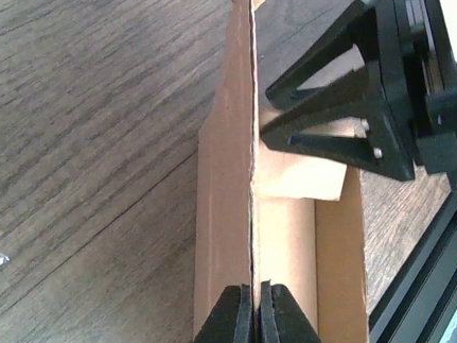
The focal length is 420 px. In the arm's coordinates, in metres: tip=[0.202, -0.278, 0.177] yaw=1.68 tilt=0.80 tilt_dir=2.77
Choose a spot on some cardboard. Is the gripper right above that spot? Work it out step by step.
Cardboard: at (281, 215)
Where the gripper would land: (133, 284)
Gap right in the image ≈ 0.094 m
Gap up in the image ≈ 0.044 m
Image right, in the arm's axes = (cos(yaw), sin(yaw)) = (cos(1.68), sin(1.68)) = (-0.109, 0.994)
Image up, in the arm's axes = (-sin(yaw), cos(yaw)) = (-0.994, -0.109)
Move = gap right · image right + gap up · image up = 0.094 · (-0.109, 0.994) + 0.044 · (-0.994, -0.109) = (-0.054, 0.089) m
New position = tip + move = (0.202, -0.278) + (-0.054, 0.089) = (0.148, -0.189) m
Length of the move = √((-0.054)² + 0.089²) = 0.104 m
Lined up (within 0.02 m)? 0.104 ≥ 0.02, so no
